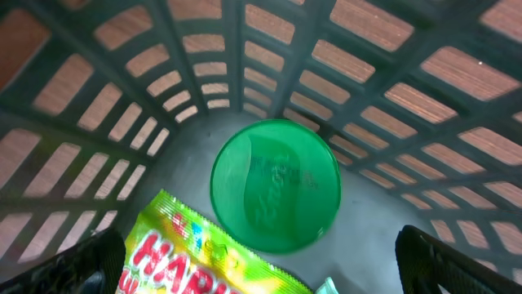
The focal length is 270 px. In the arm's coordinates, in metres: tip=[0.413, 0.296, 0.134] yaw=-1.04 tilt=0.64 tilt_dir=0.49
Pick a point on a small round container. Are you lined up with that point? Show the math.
Small round container: pixel (276, 180)
Spot straight below the gripper: (257, 230)
Error right in the image ~ 0.008 m
Error up in the image ~ 0.024 m
Image right, in the arm's axes = (cos(yaw), sin(yaw)) = (cos(-1.04), sin(-1.04)) = (0.506, -0.862)
Image up, in the arm's axes = (-sin(yaw), cos(yaw)) = (0.862, 0.506)
Move = error right * image right + error up * image up = 0.008 * (0.506, -0.862) + 0.024 * (0.862, 0.506) = (0.025, 0.005) m
Goal = tip + move = (0.413, 0.296) + (0.025, 0.005) = (0.438, 0.301) m
Distance to move = sqrt(0.025**2 + 0.005**2) = 0.025 m
Lined up (within 0.02 m)? 0.025 >= 0.02, so no
